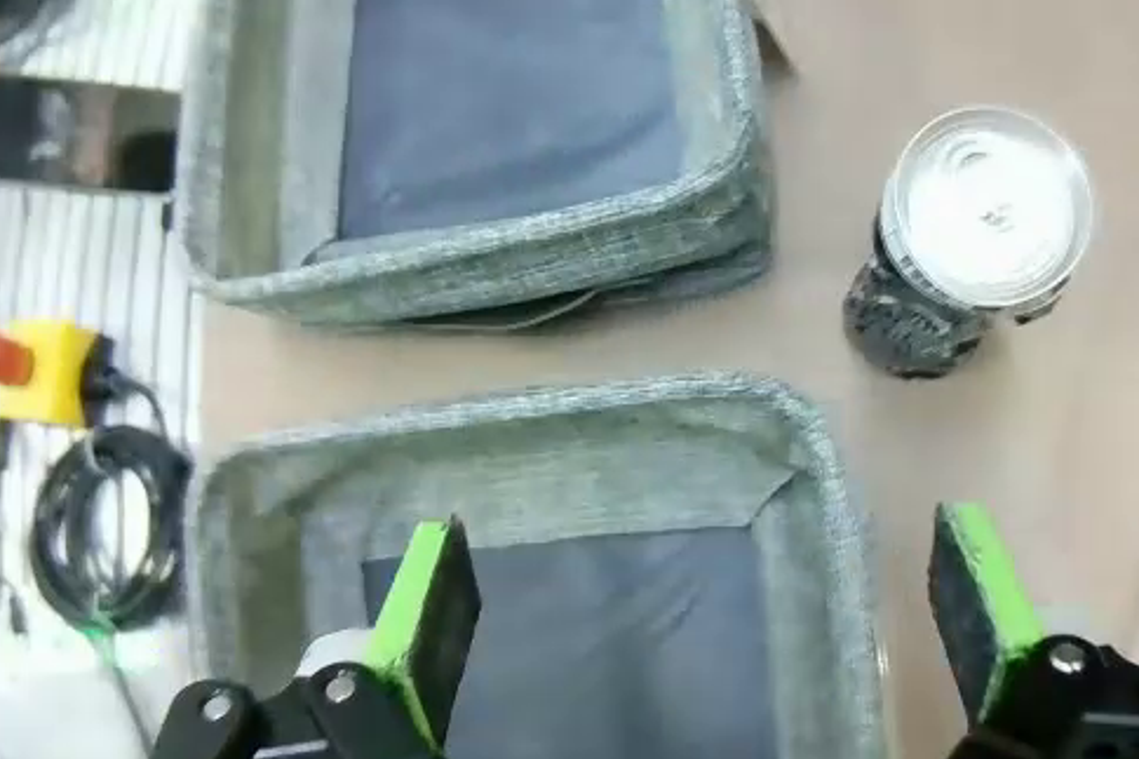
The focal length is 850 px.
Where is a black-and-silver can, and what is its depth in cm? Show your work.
Pixel: (987, 207)
Edges: (881, 204), (1060, 294)
Size in pixels = sqrt((1060 - 881)^2 + (294 - 204)^2) = 200 px
Physical size: about 5.2 cm
Depth = focal length * physical size / size in pixels = 850 * 5.2 / 200 = 22.1 cm
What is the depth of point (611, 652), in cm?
30.1
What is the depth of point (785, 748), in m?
0.28
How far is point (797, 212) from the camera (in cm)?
34.9
